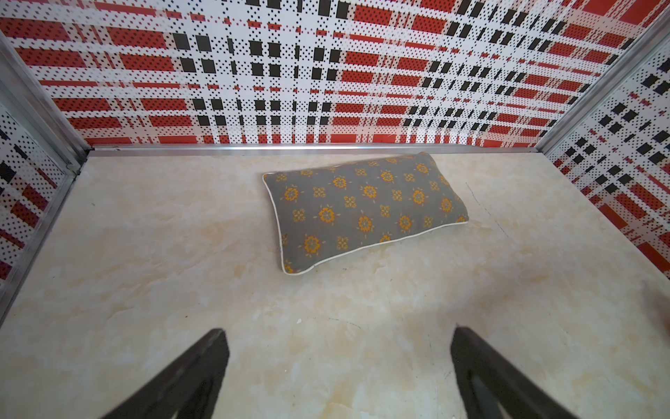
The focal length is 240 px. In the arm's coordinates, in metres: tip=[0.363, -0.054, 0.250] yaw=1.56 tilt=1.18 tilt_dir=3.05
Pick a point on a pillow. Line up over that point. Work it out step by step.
Pillow: pixel (347, 207)
Going straight down, the gripper lands at: (300, 393)
Offset right in the picture ≈ 0.048 m
Offset up in the picture ≈ 0.221 m
Picture right, in the arm's axes = (cos(yaw), sin(yaw)) = (cos(1.56), sin(1.56)) = (0.011, 1.000)
Picture up, in the arm's axes = (-sin(yaw), cos(yaw)) = (-1.000, 0.011)
Move = offset right × picture right + offset up × picture up = 0.048 × (0.011, 1.000) + 0.221 × (-1.000, 0.011) = (-0.220, 0.050) m
New position = tip + move = (0.363, -0.054) + (-0.220, 0.050) = (0.143, -0.004) m
Distance to move = √((-0.220)² + 0.050²) = 0.226 m
Lined up before the move (within 0.02 m)? 0.226 ≥ 0.02, so no
